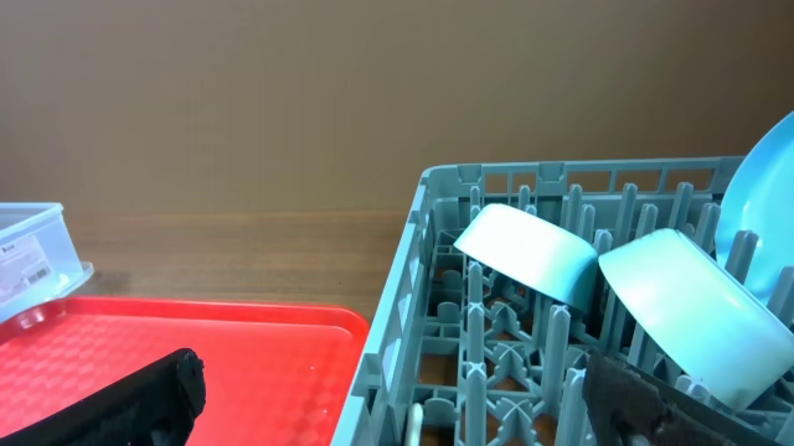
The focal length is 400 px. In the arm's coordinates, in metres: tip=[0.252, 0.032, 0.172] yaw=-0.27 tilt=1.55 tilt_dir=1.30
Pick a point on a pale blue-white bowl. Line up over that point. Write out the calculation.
Pale blue-white bowl: at (759, 193)
Spot straight below the gripper: below the image
Offset right in the image: about 0.319 m
Offset up in the image: about 0.264 m
Image right, in the arm's axes = (cos(yaw), sin(yaw)) = (cos(-0.27), sin(-0.27)) = (0.964, -0.267)
Image up, in the arm's axes = (-sin(yaw), cos(yaw)) = (0.267, 0.964)
Move = offset right * image right + offset up * image up = 0.319 * (0.964, -0.267) + 0.264 * (0.267, 0.964) = (0.378, 0.169) m
Target = tip + move = (0.252, 0.032) + (0.378, 0.169) = (0.630, 0.201) m
Distance to move = sqrt(0.378^2 + 0.169^2) = 0.414 m
Lined up to begin with (within 0.02 m)? 0.414 >= 0.02, so no
